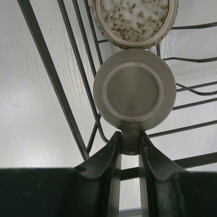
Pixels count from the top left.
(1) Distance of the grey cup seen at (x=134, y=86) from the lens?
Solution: 117 mm
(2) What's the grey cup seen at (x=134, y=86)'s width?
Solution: 55 mm
